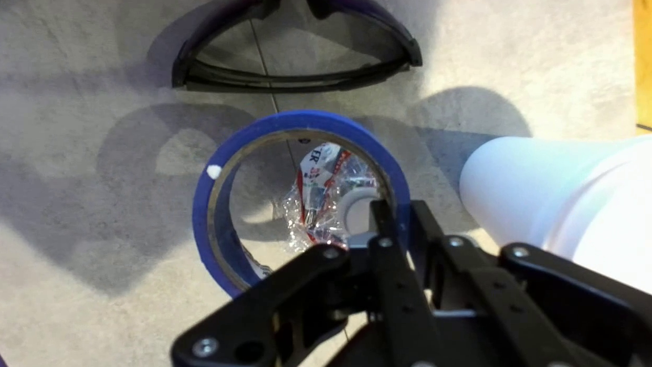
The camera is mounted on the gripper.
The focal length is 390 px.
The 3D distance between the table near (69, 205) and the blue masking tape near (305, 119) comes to 16.6 cm.
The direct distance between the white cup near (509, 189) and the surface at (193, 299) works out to 20.2 cm.
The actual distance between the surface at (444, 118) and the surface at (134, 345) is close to 25.1 cm.
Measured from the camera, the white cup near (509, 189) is 18.5 cm away.
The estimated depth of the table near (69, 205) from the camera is 23.1 cm.
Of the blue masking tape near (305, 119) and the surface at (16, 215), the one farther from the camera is the surface at (16, 215).
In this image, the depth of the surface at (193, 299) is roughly 25.3 cm.
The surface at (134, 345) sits 25.8 cm from the camera.
